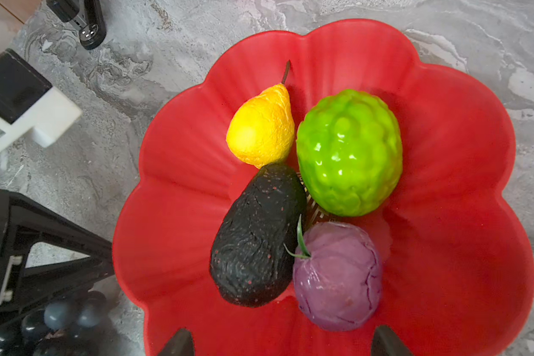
Query: Rotate the picture 90 degrees clockwise. Does the dark avocado end up below or above the purple fruit at 336,276?
Result: Above
Query: If your gaze crosses the photo side to side and lands on the dark avocado later than the bumpy green ball, which edge is it heading toward, right or left?
Result: Left
Query: If the gripper ignored the item closer to the image's bottom edge, which of the bumpy green ball or the purple fruit at 336,276 would it pick?
Result: The bumpy green ball
